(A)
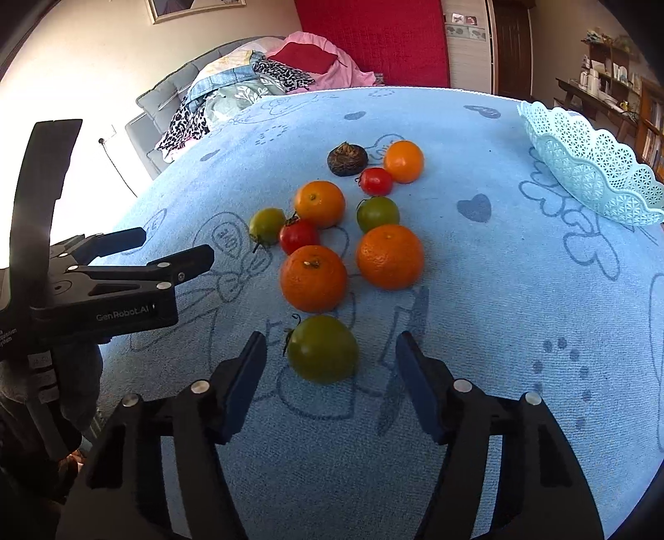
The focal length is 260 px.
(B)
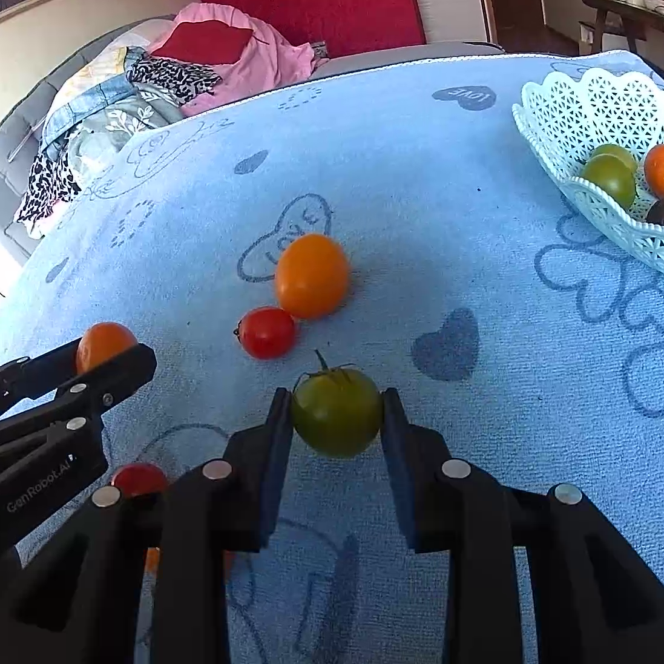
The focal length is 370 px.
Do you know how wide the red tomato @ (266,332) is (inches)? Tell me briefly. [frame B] Roughly 1.1 inches.
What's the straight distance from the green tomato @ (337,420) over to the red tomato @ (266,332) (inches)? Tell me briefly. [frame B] Roughly 3.0 inches in a straight line.
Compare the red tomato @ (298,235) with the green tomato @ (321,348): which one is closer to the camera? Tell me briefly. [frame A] The green tomato, by the look of it.
